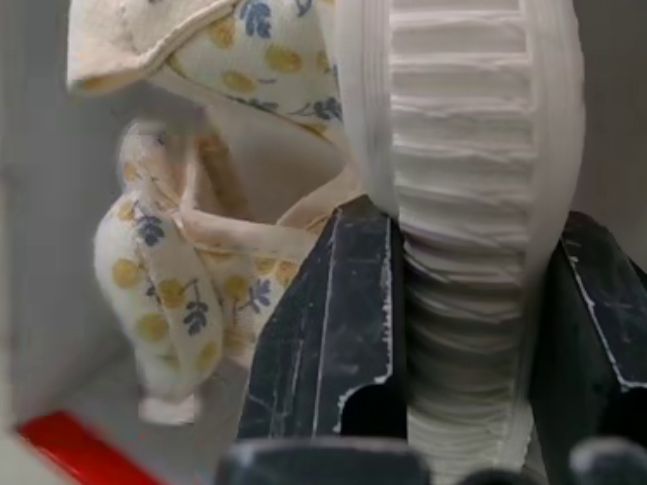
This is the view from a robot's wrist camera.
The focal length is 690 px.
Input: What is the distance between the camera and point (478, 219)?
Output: roughly 7.0 centimeters
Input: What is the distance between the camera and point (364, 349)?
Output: roughly 6.3 centimeters
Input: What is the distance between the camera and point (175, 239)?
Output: roughly 14.0 centimeters
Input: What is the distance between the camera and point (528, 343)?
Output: roughly 7.7 centimeters
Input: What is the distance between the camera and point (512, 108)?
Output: roughly 6.6 centimeters
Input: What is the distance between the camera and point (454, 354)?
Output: roughly 7.8 centimeters
